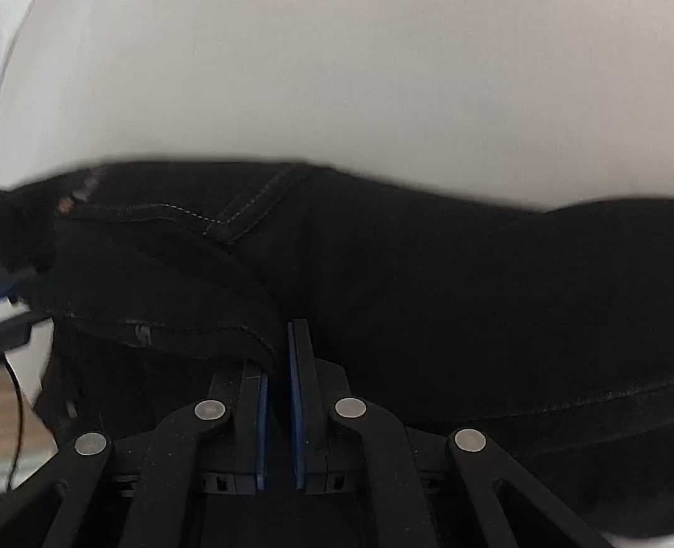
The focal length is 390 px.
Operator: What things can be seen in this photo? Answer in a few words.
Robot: Black pants, a white cloth-like surface, gripper jaws and a thin dark cable
Operator: At what distance from the camera does the point at (381, 276) appear? Reply in plain English.
Robot: About 149 mm from the camera.
Operator: Which is farther from the spot the photo was taken from, the point at (198, 41) or the white bed sheet at pixel (351, 18)? Reply in plain English.
Robot: That's the point at (198, 41).
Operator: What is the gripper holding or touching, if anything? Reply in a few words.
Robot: It seems to be touching the black pants
Operator: Estimate how far from the lens the black pants at pixel (476, 306) is. Reply in plain English.
Robot: 139 mm.
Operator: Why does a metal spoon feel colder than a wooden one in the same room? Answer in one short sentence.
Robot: Metal conducts heat away from your hand faster than wood does.
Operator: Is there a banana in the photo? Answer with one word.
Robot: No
